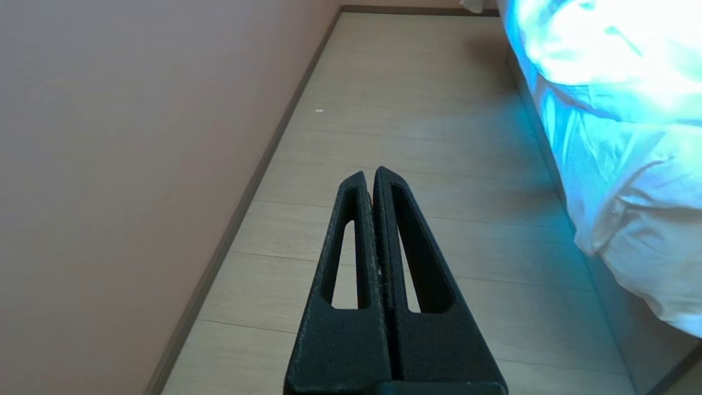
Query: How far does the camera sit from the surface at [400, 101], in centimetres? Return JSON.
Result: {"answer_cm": 165.3}
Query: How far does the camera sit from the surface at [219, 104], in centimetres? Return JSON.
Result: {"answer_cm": 94.1}
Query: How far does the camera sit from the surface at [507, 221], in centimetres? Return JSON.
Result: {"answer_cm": 113.9}
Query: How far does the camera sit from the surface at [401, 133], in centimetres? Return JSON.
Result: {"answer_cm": 146.9}
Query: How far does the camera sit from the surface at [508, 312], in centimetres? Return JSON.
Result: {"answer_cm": 91.0}
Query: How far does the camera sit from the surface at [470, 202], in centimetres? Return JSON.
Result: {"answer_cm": 119.7}
